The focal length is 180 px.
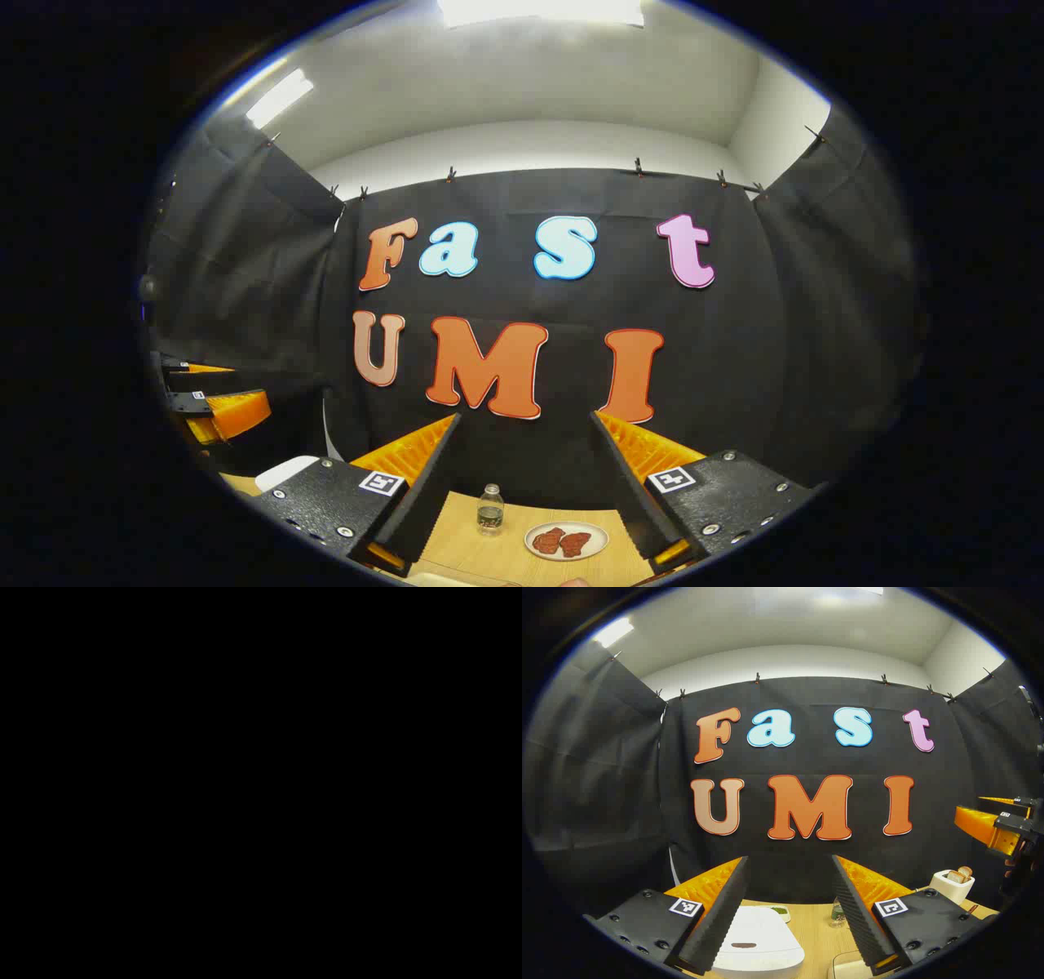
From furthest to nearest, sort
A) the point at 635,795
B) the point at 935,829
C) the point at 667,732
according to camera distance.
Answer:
the point at 667,732, the point at 635,795, the point at 935,829

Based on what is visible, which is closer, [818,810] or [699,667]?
[818,810]

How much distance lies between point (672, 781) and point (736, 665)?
3.458ft

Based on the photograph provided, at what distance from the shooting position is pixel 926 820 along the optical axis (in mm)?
614

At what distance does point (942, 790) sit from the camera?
60.9 cm

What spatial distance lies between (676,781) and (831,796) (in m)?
0.886

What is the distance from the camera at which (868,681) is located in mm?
823

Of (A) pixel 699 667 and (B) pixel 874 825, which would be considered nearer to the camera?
(B) pixel 874 825

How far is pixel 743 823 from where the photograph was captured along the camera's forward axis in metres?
0.827

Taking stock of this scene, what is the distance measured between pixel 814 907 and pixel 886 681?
1.444 meters

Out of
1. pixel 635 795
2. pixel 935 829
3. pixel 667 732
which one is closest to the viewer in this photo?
pixel 935 829

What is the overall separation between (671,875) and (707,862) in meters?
0.321

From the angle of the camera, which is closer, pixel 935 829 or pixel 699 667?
pixel 935 829

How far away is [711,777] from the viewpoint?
901 mm

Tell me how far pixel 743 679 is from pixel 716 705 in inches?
11.70

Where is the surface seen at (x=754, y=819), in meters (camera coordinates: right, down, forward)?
(-0.136, 0.192, 0.814)

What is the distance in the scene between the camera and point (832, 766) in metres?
0.762

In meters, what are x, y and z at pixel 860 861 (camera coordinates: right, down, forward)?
(0.340, 0.393, 0.672)

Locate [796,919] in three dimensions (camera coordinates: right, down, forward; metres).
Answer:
(0.050, 0.638, 0.541)

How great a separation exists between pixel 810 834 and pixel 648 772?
3.208ft

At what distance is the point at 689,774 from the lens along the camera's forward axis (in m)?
0.941

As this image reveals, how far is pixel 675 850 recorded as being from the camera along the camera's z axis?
2.976ft

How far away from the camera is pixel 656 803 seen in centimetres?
88.2
